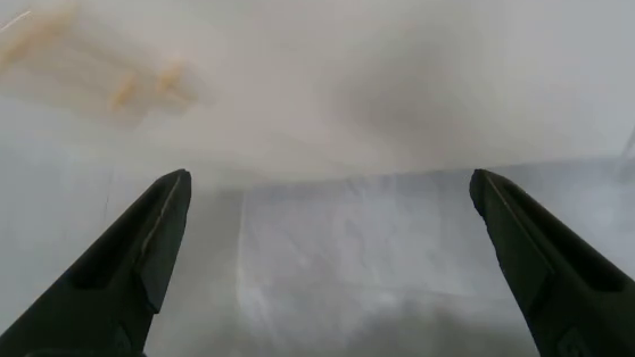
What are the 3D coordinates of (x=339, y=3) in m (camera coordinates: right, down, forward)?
(0.013, -0.103, 0.221)

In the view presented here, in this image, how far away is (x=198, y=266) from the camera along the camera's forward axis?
2.904 ft

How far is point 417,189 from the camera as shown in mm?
790

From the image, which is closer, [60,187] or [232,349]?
[60,187]

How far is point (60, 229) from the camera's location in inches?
26.00

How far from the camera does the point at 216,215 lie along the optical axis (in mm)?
931

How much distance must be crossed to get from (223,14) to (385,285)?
0.678 metres

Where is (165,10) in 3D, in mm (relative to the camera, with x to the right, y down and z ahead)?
(-97, -107, 235)

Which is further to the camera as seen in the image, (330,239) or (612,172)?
(330,239)

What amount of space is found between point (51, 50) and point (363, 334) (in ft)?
2.442

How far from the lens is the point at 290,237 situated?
0.964 m

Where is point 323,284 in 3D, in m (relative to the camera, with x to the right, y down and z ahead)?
(0.015, 0.255, 0.882)

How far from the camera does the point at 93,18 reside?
24.5cm

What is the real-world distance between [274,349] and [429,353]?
1.333ft

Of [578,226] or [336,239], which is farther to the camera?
[336,239]

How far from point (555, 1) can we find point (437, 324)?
25.01 inches

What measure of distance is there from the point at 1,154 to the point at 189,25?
1.828 feet

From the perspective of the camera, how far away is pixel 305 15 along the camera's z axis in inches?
9.17

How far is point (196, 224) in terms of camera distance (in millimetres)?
883

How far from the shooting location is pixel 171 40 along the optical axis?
0.266 m

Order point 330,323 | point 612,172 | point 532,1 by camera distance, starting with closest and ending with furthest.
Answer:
1. point 532,1
2. point 612,172
3. point 330,323

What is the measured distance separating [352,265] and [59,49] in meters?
0.696

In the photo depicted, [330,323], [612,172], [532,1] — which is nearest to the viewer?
[532,1]
